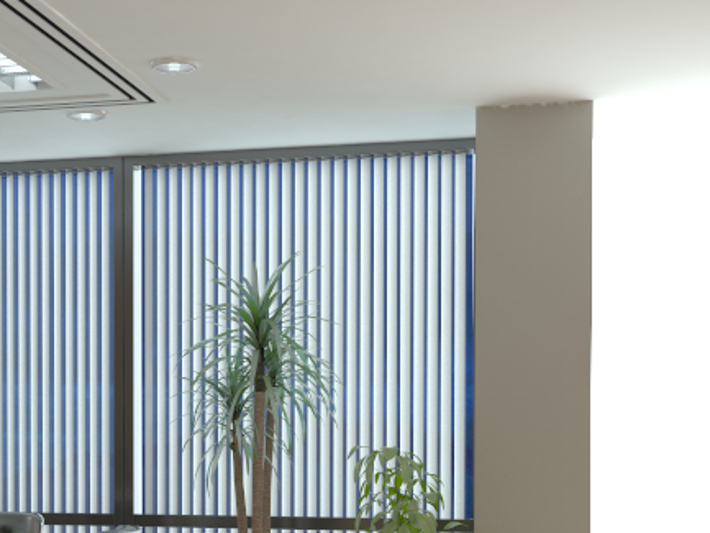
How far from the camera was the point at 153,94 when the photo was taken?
746 cm

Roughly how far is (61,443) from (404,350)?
7.54ft

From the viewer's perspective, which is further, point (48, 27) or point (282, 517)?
point (282, 517)

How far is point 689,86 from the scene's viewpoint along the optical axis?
7677 mm

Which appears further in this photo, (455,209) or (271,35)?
(455,209)

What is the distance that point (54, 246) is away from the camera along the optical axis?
932 centimetres

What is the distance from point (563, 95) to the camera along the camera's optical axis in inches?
308

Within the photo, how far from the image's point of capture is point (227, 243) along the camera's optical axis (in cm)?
918

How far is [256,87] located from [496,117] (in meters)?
1.36

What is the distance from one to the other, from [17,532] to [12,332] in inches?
75.2

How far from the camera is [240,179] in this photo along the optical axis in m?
9.21

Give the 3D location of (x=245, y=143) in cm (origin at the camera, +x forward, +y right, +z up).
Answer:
(887, -67, 73)

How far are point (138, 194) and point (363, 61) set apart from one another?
271cm

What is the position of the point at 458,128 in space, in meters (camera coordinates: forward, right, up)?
(8.59, 0.58, 0.77)

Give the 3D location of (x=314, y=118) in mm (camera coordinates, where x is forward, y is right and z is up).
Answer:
(8223, -237, 808)

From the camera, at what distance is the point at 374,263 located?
9.00 meters

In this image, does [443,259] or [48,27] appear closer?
[48,27]

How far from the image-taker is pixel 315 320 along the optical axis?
8.97 m

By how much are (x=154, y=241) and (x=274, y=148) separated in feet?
3.20

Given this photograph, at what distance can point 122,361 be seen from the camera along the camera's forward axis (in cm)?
904

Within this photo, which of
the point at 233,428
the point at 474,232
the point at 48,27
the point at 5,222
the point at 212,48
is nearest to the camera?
the point at 48,27

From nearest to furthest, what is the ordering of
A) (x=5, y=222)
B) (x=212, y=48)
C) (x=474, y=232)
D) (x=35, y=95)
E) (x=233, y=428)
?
(x=212, y=48)
(x=35, y=95)
(x=233, y=428)
(x=474, y=232)
(x=5, y=222)

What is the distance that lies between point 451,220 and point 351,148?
0.75 meters
